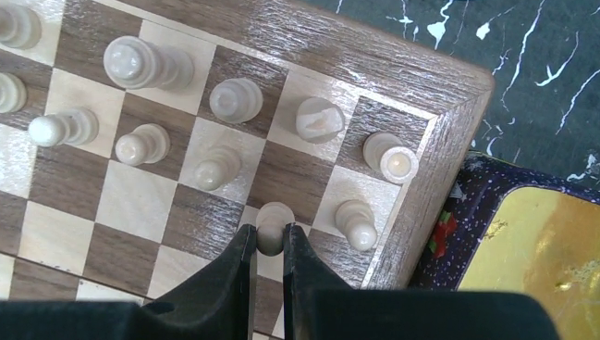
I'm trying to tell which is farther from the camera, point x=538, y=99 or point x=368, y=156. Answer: Point x=538, y=99
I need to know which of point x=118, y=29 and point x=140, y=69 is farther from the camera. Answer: Point x=118, y=29
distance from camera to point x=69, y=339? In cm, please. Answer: 3.0 cm
